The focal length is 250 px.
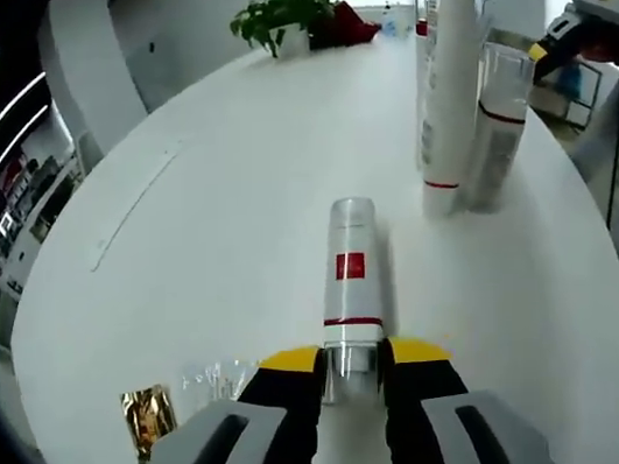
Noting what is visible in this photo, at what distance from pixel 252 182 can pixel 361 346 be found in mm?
194

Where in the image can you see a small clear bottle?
(349, 262)

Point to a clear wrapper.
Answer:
(219, 377)

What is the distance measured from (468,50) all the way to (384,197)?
132 millimetres

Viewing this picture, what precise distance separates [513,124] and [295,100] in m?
0.35

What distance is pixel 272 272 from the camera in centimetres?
17.2

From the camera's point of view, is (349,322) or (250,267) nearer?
(349,322)

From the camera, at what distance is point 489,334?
10.5 cm

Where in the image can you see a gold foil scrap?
(149, 417)

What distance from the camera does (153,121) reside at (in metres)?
0.65

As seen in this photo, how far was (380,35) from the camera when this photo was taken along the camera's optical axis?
0.82m

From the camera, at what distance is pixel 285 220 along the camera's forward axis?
20.0cm

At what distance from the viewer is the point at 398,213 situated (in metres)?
0.18

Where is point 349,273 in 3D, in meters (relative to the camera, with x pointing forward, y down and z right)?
(0.124, 0.021, 0.020)

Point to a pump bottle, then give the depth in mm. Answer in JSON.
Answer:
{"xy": [496, 124], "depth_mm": 100}

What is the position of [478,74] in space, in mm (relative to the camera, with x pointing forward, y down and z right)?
(83, -81, 82)

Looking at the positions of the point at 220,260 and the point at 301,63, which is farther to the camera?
the point at 301,63

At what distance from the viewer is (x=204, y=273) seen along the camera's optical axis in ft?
0.61

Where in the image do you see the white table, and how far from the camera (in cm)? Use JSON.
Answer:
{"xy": [196, 239], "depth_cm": 21.4}

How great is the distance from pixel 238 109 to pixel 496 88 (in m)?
0.44

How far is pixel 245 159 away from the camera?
0.28 metres

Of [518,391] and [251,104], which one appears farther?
[251,104]

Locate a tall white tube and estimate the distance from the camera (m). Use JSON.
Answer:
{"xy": [449, 89], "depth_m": 0.090}
